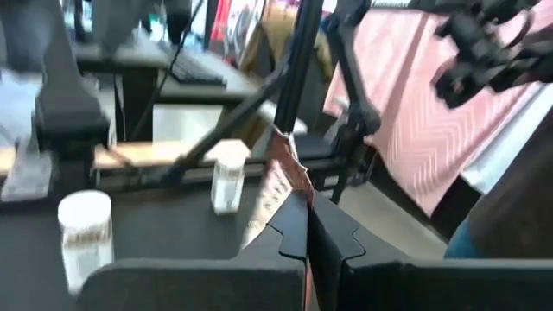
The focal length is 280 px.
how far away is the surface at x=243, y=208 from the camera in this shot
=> 50.7 cm
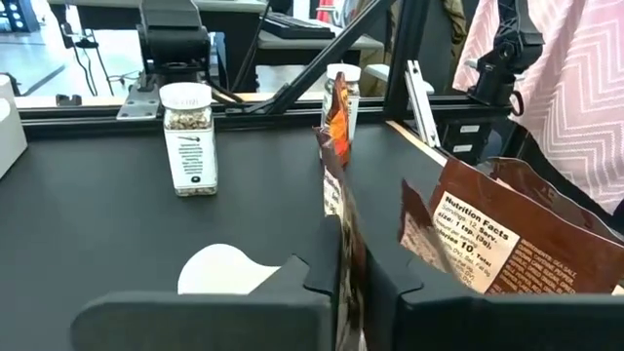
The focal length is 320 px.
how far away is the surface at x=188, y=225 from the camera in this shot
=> 29.3 cm
